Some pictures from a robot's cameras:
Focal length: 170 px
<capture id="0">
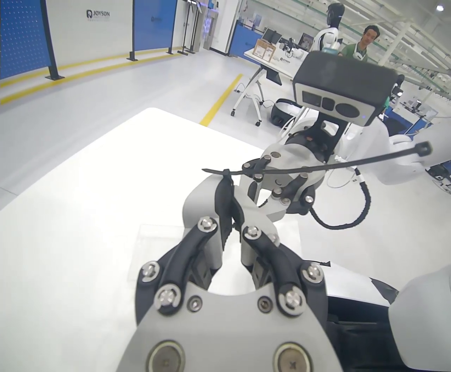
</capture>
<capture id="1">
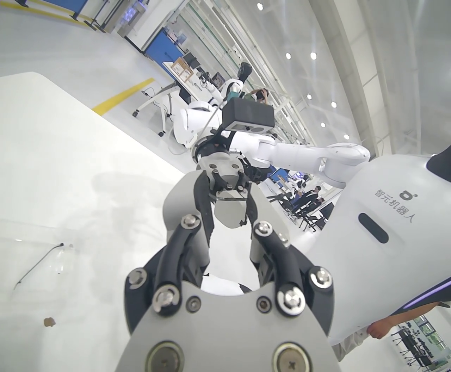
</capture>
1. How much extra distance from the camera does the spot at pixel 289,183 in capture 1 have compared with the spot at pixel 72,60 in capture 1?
11.1 ft
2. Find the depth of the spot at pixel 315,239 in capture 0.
4.6 ft
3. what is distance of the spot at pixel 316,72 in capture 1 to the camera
15.4 ft
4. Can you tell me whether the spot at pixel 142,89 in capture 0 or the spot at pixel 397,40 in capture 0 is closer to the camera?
the spot at pixel 142,89 in capture 0
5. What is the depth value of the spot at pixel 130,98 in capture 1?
7.7 ft
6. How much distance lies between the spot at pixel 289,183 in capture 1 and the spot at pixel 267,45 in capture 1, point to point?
13.6 ft
